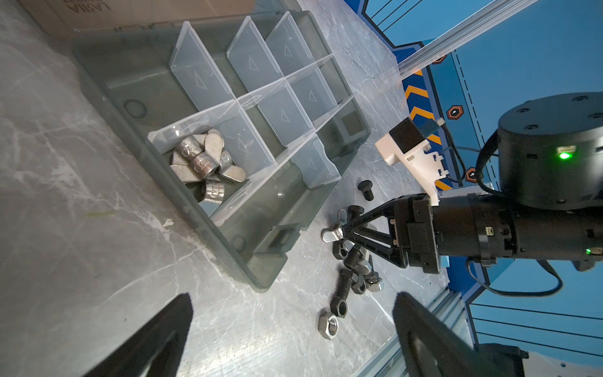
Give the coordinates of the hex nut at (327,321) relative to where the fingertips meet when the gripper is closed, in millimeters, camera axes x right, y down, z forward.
(41, 100, 157)
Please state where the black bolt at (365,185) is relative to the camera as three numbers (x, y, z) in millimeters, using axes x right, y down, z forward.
(128, 0, 379)
